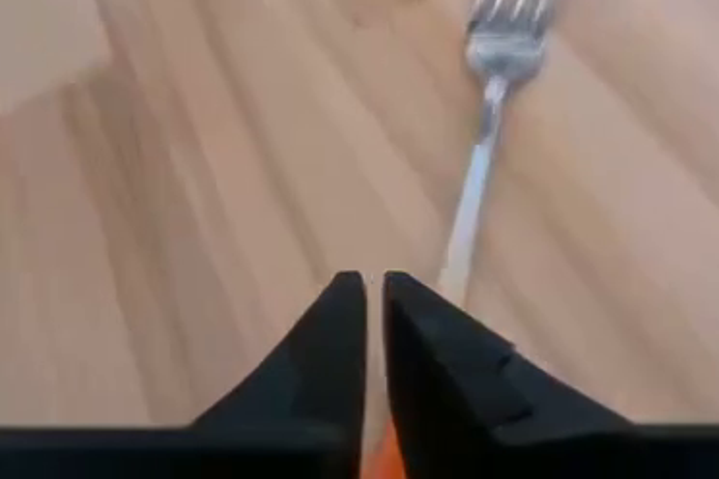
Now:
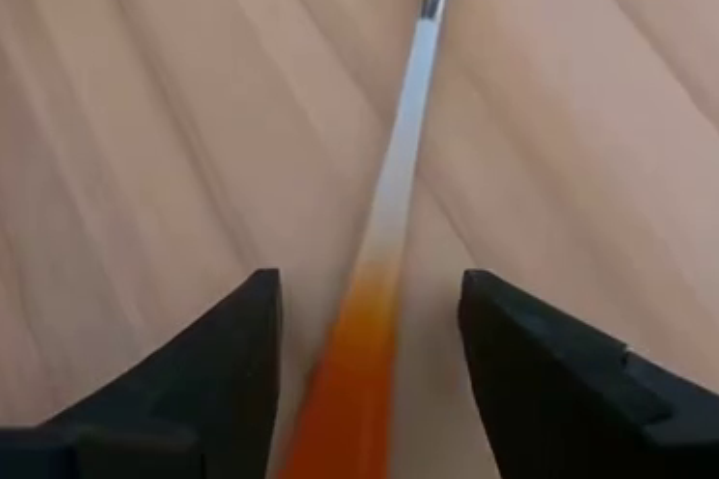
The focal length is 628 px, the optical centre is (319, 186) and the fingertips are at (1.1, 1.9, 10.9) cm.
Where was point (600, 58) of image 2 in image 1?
[627, 169]
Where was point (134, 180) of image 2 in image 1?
[262, 265]
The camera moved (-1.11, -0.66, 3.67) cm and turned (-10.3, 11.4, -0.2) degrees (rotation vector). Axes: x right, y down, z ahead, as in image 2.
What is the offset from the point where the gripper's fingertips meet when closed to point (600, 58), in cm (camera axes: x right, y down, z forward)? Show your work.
In image 1: (627, 169)
Lens distortion: small
Corrected for the turn = (627, 169) rotated by (10.3, -11.4, 0.2) degrees = (489, 60)
Disparity in x = 489 − 600 = -111 px
Pixels from centre = 489 − 319 = 170 px
Depth = (focal length × move right − pixels from centre × move ahead) / disparity = (628 × (-1.11) − 170 × 3.67) / (-111) = (-697.08 − 623.9) / (-111) = -1320.98 / (-111) = 11.9 cm
Right of the camera = (x − centre x) × depth / focal length = (600 − 319) × 11.9 / 628 = 5.3 cm
Down from the camera = (y − centre y) × depth / focal length = (58 − 186) × 11.9 / 628 = -2.4 cm
Offset = (right, down, depth) − fingertips = (5.3, -2.4, 11.9) − (1.1, 1.9, 10.9) = (4.2, -4.3, 1.0) cm
Would closing now pinch that exact spot? no
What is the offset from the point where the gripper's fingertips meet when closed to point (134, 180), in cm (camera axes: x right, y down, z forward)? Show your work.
In image 1: (262, 265)
Lens distortion: small
Corrected for the turn = (262, 265) rotated by (10.3, -11.4, 0.2) degrees = (132, 152)
Disparity in y = 152 − 180 = -28 px
Pixels from centre = 152 − 186 = -34 px
Depth = (focal length × move down − pixels from centre × move ahead) / disparity = (628 × (-0.66) − (-34) × 3.67) / (-28) = (-414.48 − (-124.78)) / (-28) = -289.7 / (-28) = 10.3 cm
Right of the camera = (x − centre x) × depth / focal length = (134 − 319) × 10.3 / 628 = -3.0 cm
Down from the camera = (y − centre y) × depth / focal length = (180 − 186) × 10.3 / 628 = -0.1 cm
Offset = (right, down, depth) − fingertips = (-3.0, -0.1, 10.3) − (1.1, 1.9, 10.9) = (-4.1, -2.0, -0.6) cm
Would closing now pinch that exact spot? no
